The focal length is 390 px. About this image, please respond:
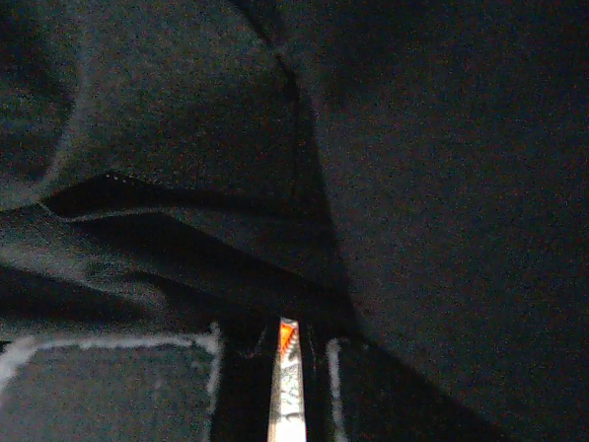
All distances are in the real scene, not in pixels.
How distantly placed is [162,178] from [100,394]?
6.0 cm

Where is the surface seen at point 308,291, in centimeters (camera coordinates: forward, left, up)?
(8.8, -0.3, -1.6)

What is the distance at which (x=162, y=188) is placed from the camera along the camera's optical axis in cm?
8.6

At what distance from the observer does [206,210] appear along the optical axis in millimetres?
86

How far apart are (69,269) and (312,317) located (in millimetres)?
62

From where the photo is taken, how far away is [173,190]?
0.282 ft

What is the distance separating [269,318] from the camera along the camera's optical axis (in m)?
0.09

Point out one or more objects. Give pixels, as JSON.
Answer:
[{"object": "jacket", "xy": [418, 182]}]

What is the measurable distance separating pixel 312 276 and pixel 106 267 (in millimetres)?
51

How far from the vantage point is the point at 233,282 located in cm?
9.1

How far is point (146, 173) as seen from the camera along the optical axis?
85mm

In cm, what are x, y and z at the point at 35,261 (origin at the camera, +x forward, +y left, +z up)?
(9.5, 6.5, -1.0)

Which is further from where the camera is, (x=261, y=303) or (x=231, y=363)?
(x=261, y=303)

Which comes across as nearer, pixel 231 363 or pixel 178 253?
pixel 231 363

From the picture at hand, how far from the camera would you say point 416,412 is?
0.099 ft

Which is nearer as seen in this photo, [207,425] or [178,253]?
[207,425]

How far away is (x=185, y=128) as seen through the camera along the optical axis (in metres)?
0.08
